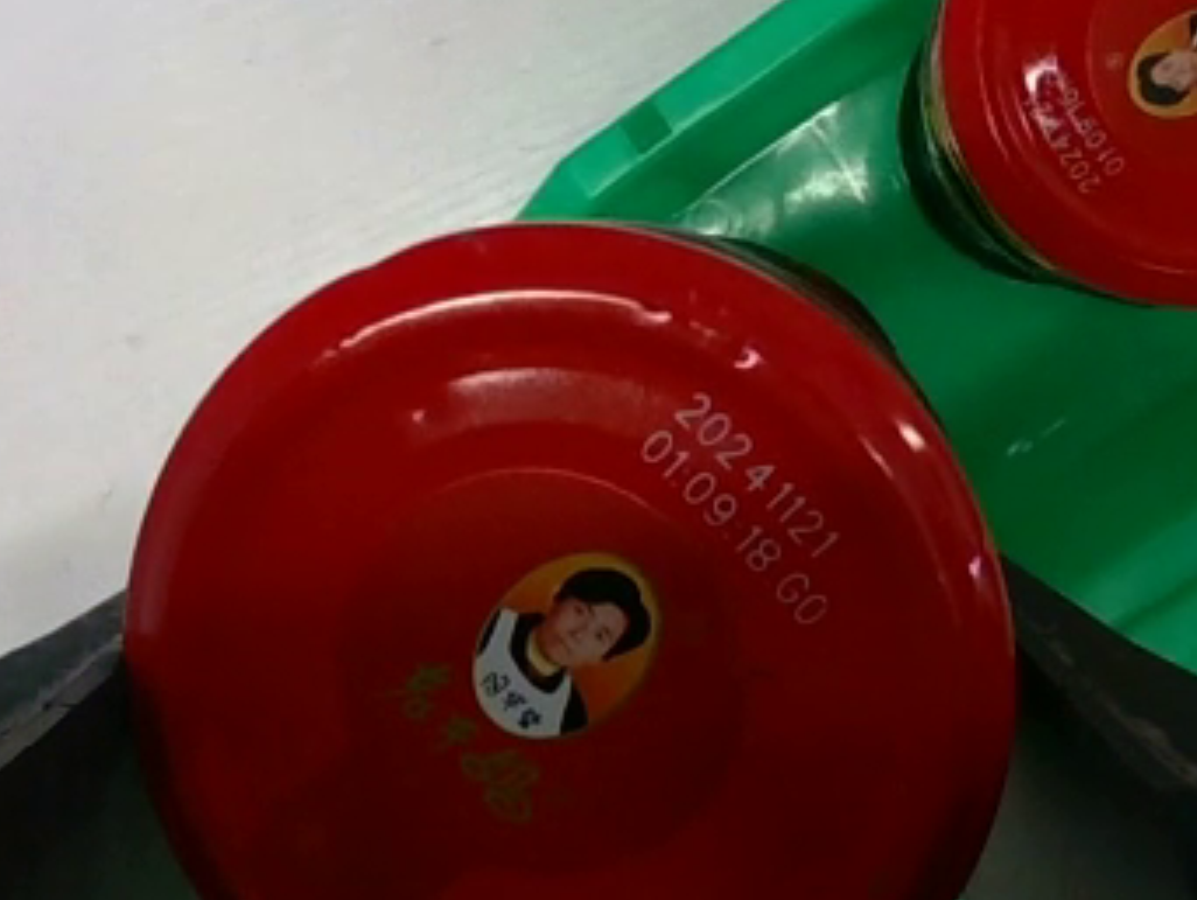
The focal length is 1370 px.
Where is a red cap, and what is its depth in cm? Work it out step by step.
Location: (575, 635)
Endpoints: (151, 769), (997, 557)
Apparent size = sqrt((997 - 151)^2 + (769 - 557)^2) = 872 px
Physical size: about 6.5 cm
Depth = focal length * physical size / apparent size = 1370 * 6.5 / 872 = 10.2 cm
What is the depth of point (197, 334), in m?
0.328
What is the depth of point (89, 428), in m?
0.334
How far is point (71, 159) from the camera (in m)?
0.327
